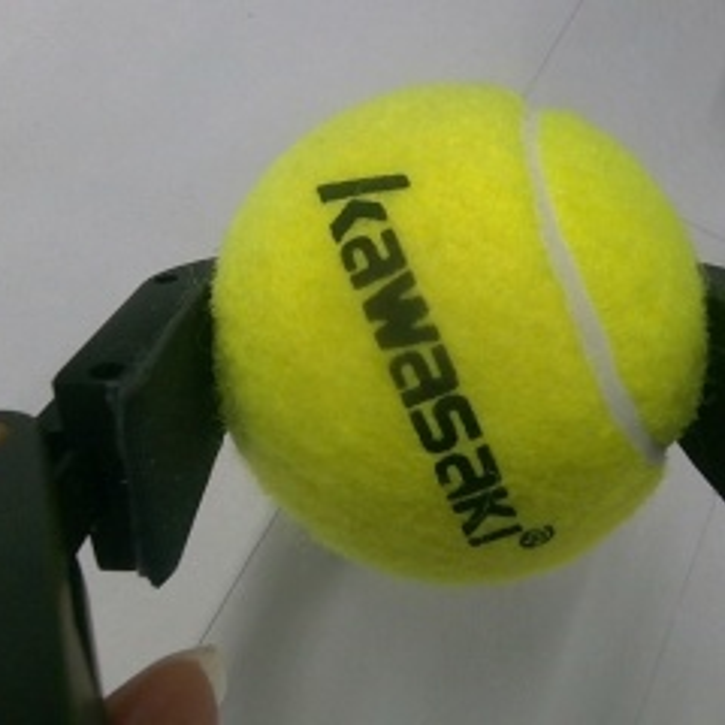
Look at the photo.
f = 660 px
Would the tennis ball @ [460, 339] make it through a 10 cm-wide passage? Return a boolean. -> True
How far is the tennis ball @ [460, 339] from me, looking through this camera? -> That's 3.0 in.
